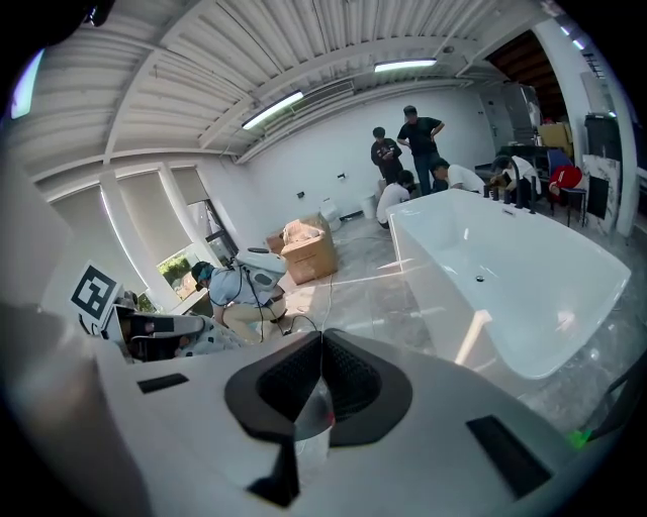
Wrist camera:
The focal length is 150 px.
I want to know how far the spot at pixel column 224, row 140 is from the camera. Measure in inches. 98.8
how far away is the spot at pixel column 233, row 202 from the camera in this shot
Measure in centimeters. 294.8
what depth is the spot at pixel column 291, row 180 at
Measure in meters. 3.615
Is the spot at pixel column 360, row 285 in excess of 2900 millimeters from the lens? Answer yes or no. no
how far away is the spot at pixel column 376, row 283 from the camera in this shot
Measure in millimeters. 1359
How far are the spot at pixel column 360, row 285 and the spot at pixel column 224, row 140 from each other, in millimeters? 3889
